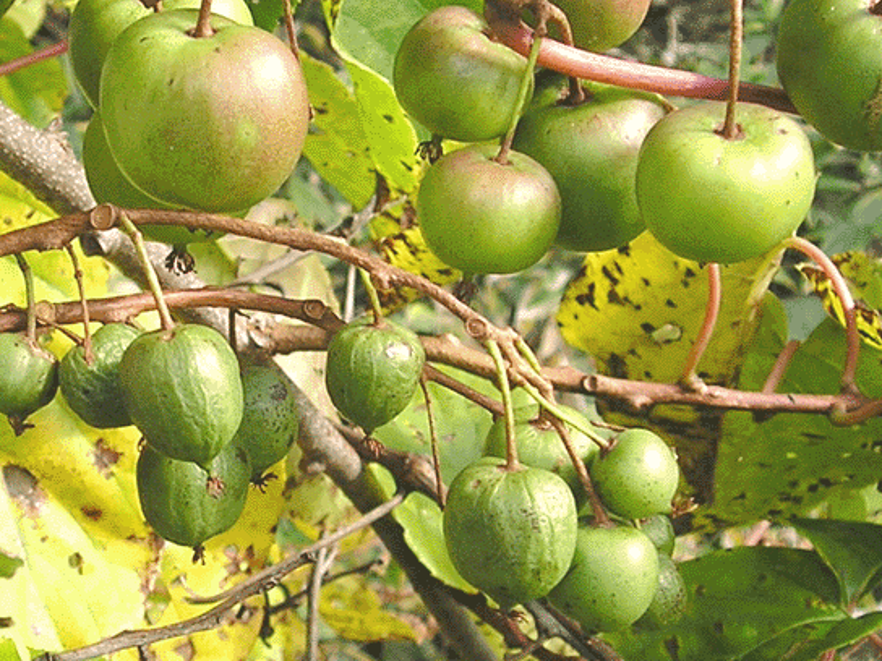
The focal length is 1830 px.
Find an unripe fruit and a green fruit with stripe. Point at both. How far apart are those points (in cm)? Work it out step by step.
Unripe fruit: at (203, 110), depth: about 23.4 cm
Green fruit with stripe: at (184, 391), depth: about 24.8 cm
Gap in the image plane: about 3.7 cm
Depth gap = 24.8 - 23.4 = 1.4 cm
Distance = sqrt(gap in the image plane^2 + depth gap^2) = sqrt(3.7^2 + 1.4^2) = 4.0 cm
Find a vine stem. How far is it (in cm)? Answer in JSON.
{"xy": [629, 72], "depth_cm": 26.8}
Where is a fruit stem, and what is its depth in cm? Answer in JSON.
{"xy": [733, 49], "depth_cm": 24.4}
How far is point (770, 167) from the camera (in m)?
0.250
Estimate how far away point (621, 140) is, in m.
0.272
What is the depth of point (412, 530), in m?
0.343
